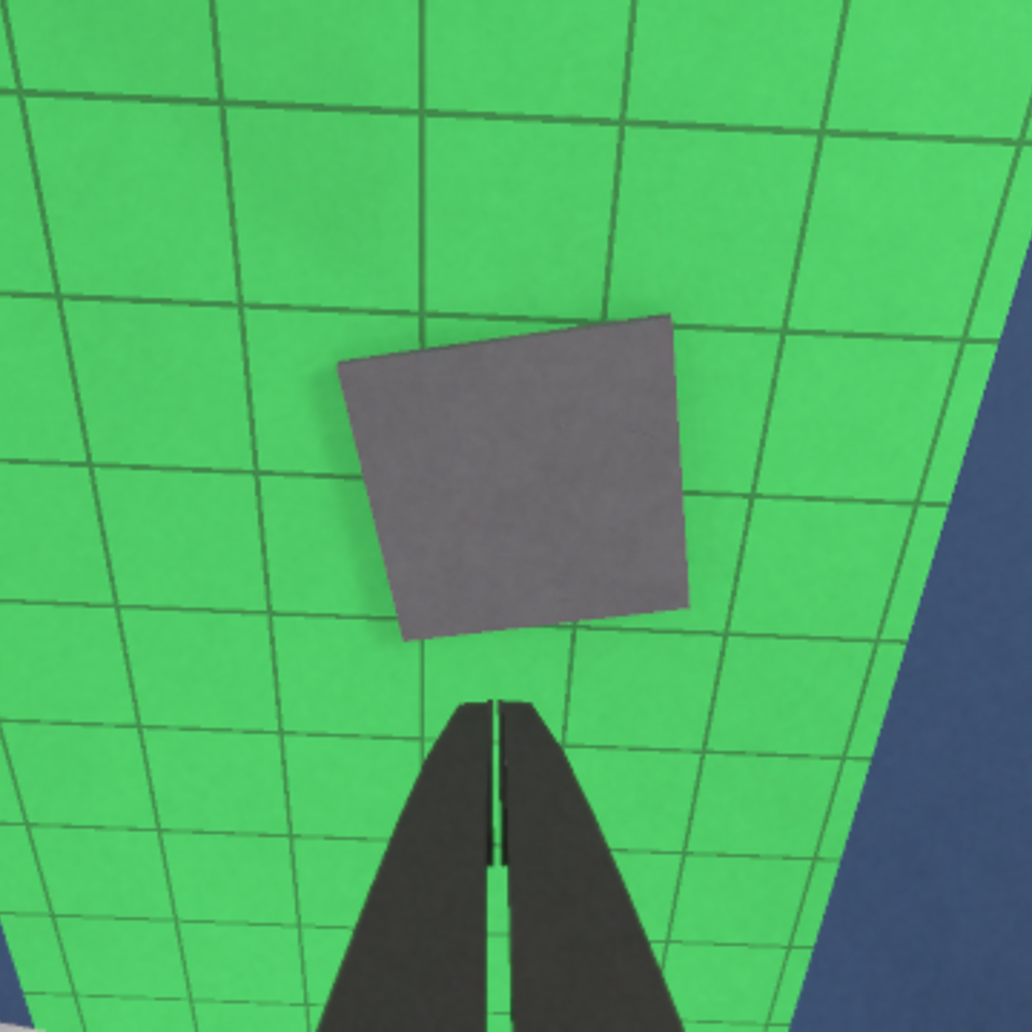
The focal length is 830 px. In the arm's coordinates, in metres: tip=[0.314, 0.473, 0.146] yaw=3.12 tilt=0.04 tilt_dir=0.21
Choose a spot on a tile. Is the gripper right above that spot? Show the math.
Tile: pixel (526, 477)
Going straight down, the gripper lands at: (504, 499)
Offset right in the picture ≈ 0.006 m
Offset up in the picture ≈ 0.008 m
Picture right, in the arm's axes = (cos(yaw), sin(yaw)) = (cos(3.12), sin(3.12)) = (-1.000, 0.022)
Picture up, in the arm's axes = (-sin(yaw), cos(yaw)) = (-0.022, -1.000)
Move = offset right · picture right + offset up · picture up = 0.006 · (-1.000, 0.022) + 0.008 · (-0.022, -1.000) = (-0.006, -0.008) m
Target = tip + move = (0.314, 0.473) + (-0.006, -0.008) = (0.308, 0.465) m
Distance to move = √((-0.006)² + (-0.008)²) = 0.010 m
Lined up (within 0.02 m)? 0.010 < 0.02, so yes
